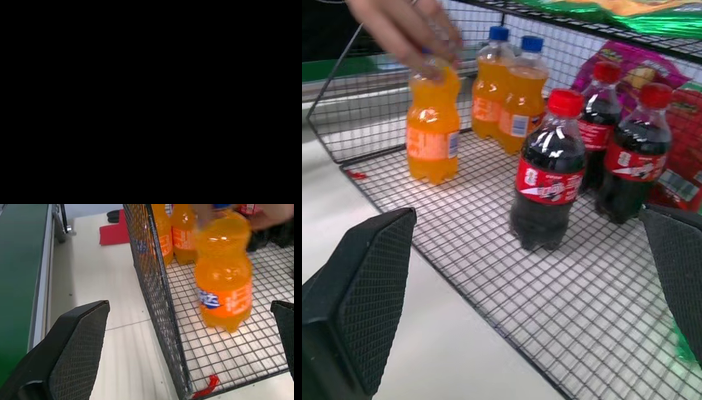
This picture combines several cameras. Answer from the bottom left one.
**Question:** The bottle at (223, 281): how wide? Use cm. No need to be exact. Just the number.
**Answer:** 6

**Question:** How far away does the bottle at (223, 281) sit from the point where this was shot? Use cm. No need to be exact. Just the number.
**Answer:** 24

